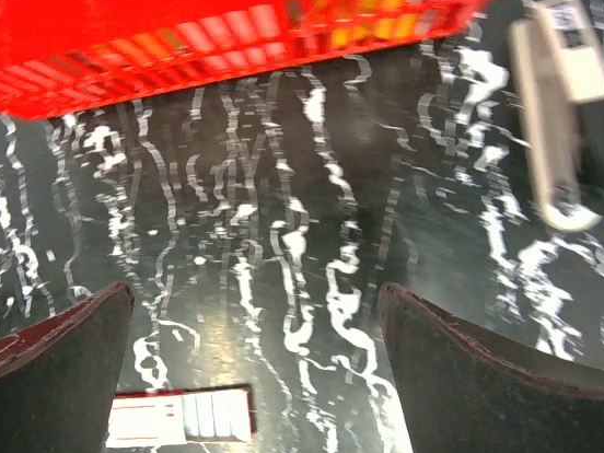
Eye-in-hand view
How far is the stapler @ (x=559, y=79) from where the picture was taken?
10.5 inches.

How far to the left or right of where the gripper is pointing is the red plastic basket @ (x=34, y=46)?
Left: 5.3 inches.

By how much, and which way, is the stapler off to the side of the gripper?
Right: 7.5 inches.

